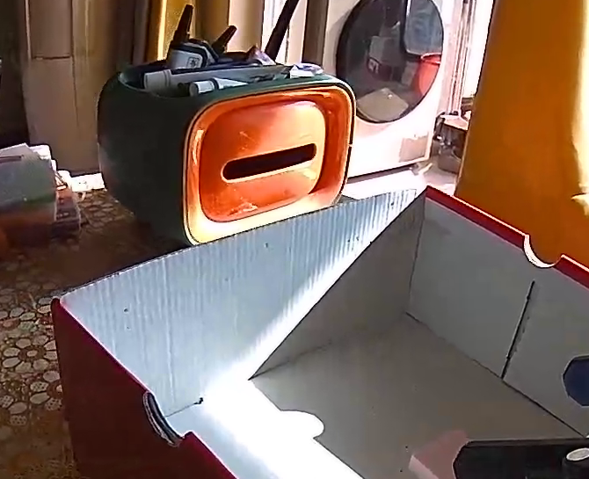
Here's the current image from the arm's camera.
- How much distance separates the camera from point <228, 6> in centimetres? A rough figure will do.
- 167cm
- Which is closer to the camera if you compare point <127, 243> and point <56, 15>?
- point <127, 243>
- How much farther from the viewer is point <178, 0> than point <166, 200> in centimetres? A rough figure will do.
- 111cm
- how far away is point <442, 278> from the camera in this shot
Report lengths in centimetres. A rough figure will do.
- 48cm
